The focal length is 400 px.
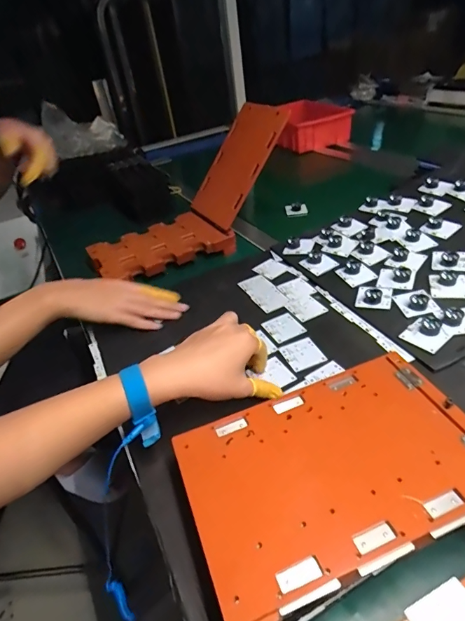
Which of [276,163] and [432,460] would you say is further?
[276,163]

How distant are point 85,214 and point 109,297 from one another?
52.1 centimetres

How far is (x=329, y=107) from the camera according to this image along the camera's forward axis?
1328mm

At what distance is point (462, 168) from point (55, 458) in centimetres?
80.9

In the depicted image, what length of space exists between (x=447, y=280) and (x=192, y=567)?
455mm

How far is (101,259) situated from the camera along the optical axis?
2.466ft

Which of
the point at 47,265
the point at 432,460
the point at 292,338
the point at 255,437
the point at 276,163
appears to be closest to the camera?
the point at 432,460

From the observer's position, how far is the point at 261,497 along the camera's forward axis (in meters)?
0.323

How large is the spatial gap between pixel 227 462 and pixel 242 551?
74 millimetres

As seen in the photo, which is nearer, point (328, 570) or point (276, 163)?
point (328, 570)

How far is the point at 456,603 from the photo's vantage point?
0.877 ft

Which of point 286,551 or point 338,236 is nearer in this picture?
point 286,551

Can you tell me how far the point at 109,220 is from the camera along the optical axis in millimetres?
1011

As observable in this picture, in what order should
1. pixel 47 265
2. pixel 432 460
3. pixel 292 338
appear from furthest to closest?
pixel 47 265 → pixel 292 338 → pixel 432 460

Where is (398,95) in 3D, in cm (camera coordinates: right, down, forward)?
(61.6, -79.4, 149.5)

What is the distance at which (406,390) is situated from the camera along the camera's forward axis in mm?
385

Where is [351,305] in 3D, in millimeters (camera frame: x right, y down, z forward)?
(164, -6, 555)

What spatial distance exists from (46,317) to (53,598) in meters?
0.864

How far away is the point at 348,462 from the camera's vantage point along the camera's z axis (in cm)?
33.5

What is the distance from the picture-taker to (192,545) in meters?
0.328

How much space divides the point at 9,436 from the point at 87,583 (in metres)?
0.915

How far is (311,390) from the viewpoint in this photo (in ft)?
1.322

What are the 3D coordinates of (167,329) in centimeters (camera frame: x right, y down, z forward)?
(-9.4, 2.7, 58.7)
